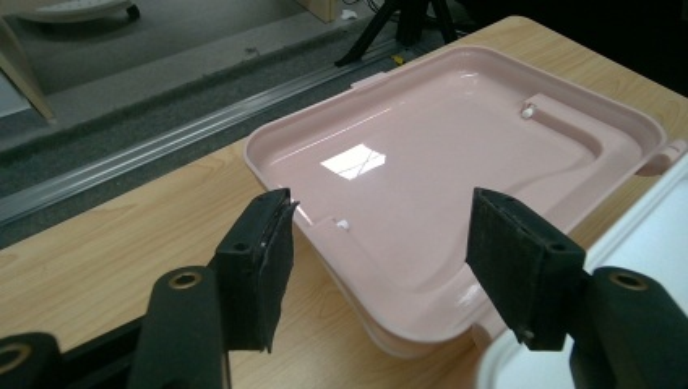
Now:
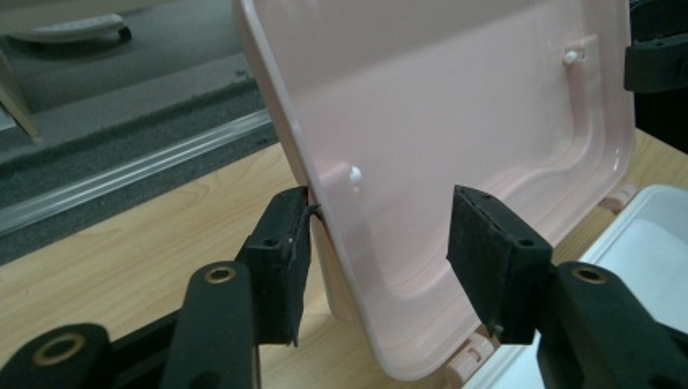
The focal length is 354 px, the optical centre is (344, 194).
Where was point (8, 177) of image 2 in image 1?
[27, 159]
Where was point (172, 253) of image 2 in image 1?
[189, 229]
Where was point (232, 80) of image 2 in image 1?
[243, 57]
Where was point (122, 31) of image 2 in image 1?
[130, 10]
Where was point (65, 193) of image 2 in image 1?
[82, 174]
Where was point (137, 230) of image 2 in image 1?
[152, 206]
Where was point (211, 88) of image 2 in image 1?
[222, 66]
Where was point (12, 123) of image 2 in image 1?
[26, 106]
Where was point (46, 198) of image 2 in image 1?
[63, 179]
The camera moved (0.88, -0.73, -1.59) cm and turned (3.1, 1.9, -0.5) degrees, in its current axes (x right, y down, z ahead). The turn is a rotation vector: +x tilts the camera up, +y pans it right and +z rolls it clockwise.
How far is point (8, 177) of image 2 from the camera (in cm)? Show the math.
Match in image 1: (27, 159)
Lens distortion: small
Without the rotation = (27, 159) rotated by (-3.1, -1.9, 0.5) degrees = (7, 175)
Shift in y = 175 − 177 = -2 px, too small to triangulate
Estimated depth ≈ 104.7 cm
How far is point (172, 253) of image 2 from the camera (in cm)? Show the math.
Match in image 1: (189, 229)
Lens distortion: small
Without the rotation = (189, 229) rotated by (-3.1, -1.9, 0.5) degrees = (173, 248)
Shift in y = 248 − 253 = -5 px, too small to triangulate
Estimated depth ≈ 29.5 cm
